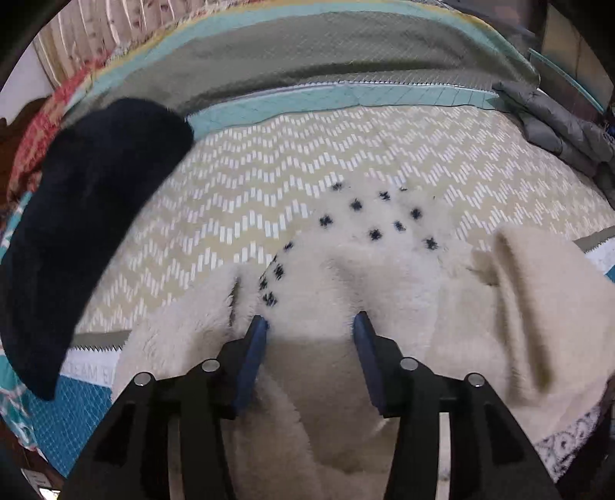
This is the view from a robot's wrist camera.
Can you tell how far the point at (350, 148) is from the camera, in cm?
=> 22
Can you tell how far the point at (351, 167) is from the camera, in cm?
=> 21
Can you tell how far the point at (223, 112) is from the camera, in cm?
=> 29
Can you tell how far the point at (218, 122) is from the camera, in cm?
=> 28
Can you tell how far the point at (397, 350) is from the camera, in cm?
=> 9
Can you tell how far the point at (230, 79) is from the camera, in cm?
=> 31
